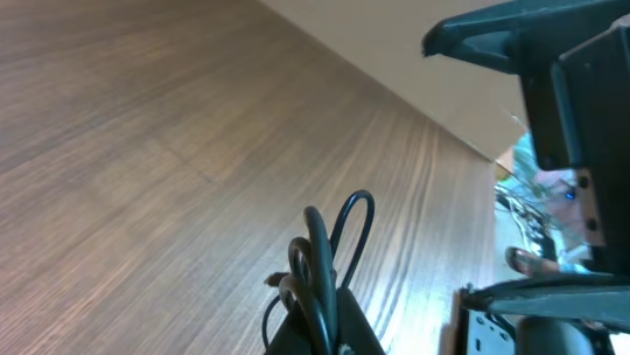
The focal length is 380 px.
Okay, the point at (323, 208) versus the point at (406, 68): which one's closer to the camera?

point at (323, 208)

Hey, which is nearer the camera, the point at (331, 77) or the point at (260, 338)?

point at (260, 338)

Straight-line distance, the point at (229, 27) to the point at (211, 15)? [millimeters] Leave out the unit.

38

